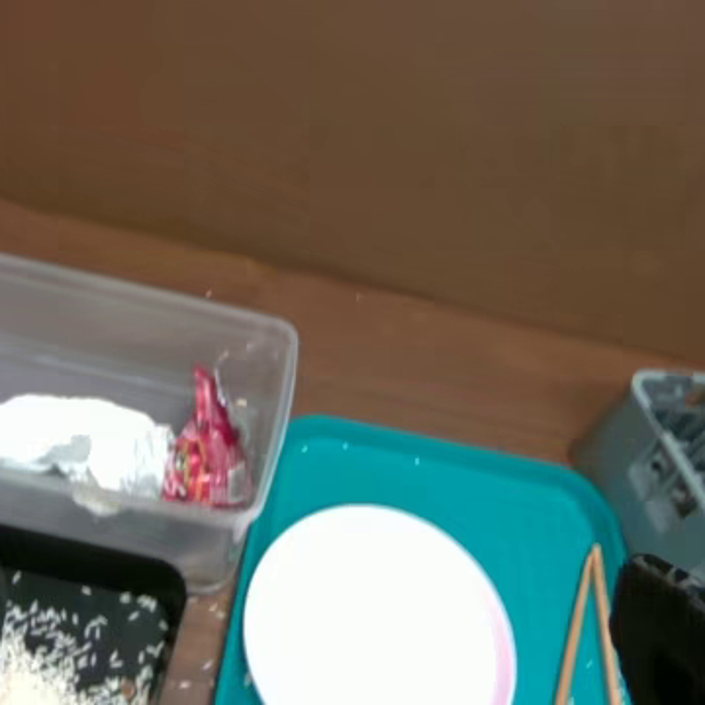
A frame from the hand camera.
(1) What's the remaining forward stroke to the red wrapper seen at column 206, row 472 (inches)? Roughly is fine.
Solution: Approx. 12 in.
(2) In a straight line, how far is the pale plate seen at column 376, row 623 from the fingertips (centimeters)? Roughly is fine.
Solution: I estimate 39 cm.
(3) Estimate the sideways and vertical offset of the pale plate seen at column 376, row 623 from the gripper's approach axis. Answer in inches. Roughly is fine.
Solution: Go 2 in right and 12 in down.
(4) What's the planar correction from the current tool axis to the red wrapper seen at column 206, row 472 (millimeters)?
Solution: Go 77 mm left and 212 mm down.
